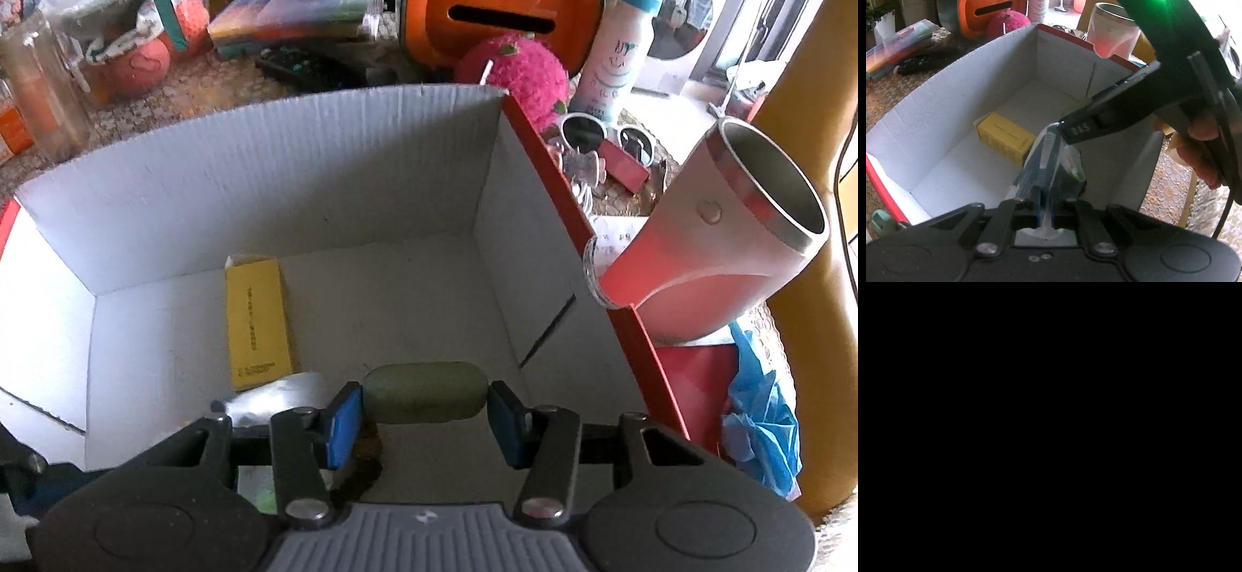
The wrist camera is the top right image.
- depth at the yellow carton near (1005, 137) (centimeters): 22.7
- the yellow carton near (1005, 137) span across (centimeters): 4.0
